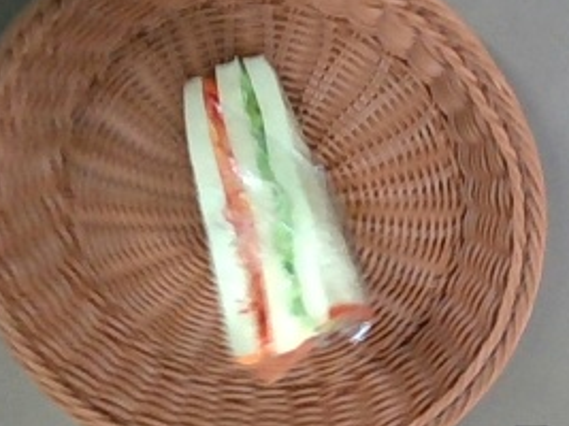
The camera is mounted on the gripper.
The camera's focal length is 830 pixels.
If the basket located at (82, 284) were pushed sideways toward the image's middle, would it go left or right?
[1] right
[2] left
[1]
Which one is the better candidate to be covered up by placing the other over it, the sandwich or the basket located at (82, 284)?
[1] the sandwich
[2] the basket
[1]
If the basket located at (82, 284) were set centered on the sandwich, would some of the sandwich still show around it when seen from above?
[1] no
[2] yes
[1]
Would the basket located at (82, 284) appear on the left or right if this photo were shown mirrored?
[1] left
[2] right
[2]
